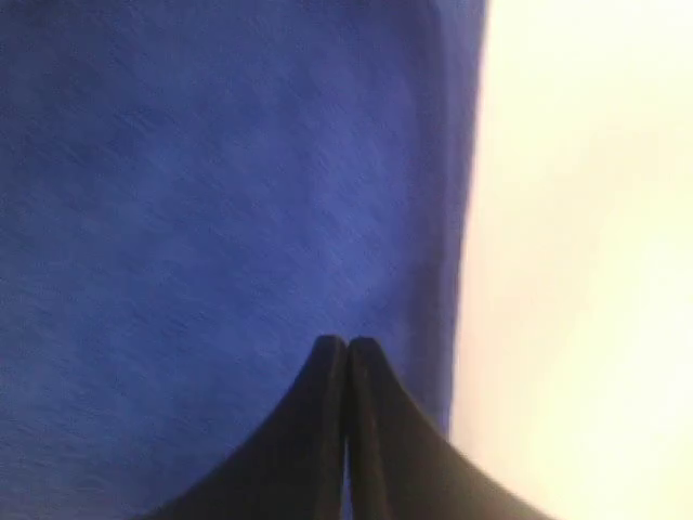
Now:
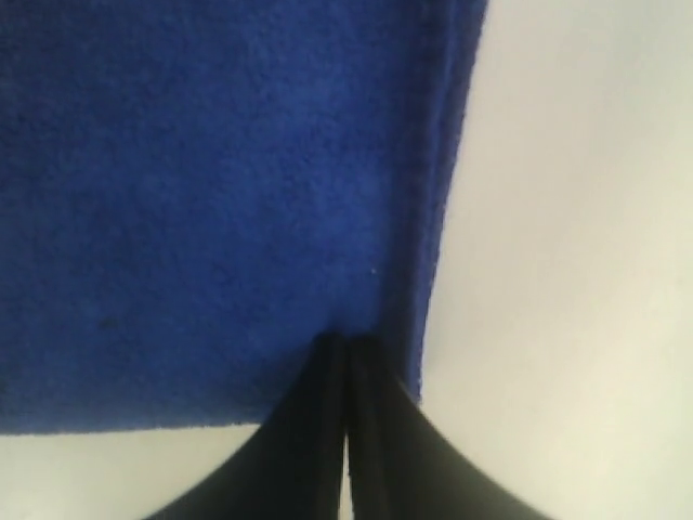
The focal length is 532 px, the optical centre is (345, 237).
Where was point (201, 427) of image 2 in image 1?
out of view
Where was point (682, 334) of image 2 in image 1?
out of view
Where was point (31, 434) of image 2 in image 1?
out of view
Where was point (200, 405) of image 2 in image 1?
out of view
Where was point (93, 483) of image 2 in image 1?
out of view
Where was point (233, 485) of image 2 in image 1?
on the gripper
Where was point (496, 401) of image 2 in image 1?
out of view
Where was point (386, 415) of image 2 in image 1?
on the gripper
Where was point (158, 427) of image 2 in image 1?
out of view
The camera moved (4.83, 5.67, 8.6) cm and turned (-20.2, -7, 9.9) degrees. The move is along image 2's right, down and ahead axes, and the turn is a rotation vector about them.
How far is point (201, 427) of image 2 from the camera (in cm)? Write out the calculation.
Match in image 1: out of view, so can't triangulate
Depth ≈ 12.5 cm
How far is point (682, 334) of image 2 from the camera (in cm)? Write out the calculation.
Match in image 1: out of view, so can't triangulate
Depth ≈ 13.0 cm
